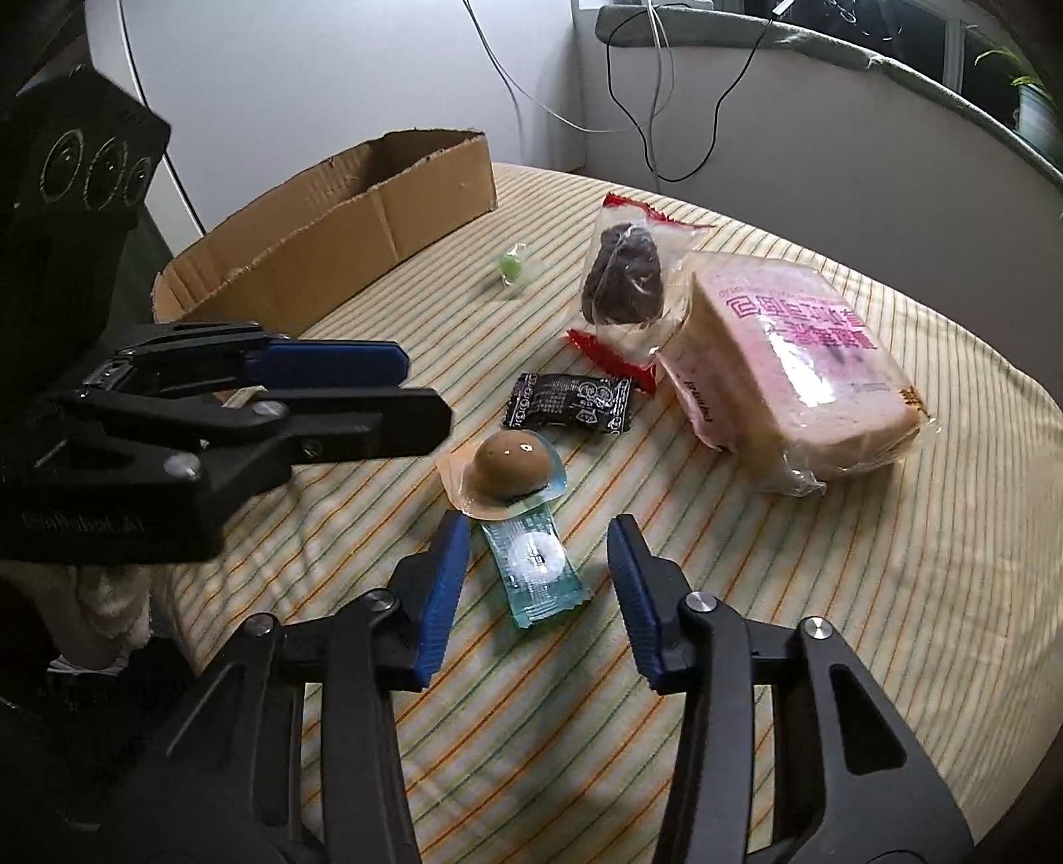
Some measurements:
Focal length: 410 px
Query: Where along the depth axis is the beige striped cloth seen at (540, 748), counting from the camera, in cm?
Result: It's 9.2 centimetres away.
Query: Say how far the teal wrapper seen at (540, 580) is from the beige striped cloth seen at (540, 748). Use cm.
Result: approx 5.5 centimetres
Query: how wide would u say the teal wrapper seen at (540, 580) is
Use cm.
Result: 2.1 centimetres or so.
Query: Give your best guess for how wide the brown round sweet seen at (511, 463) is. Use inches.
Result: Something like 1.0 inches.
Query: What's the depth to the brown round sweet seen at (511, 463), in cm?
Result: 13.3 centimetres or so.
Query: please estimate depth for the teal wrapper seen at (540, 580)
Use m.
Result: Roughly 0.119 metres.
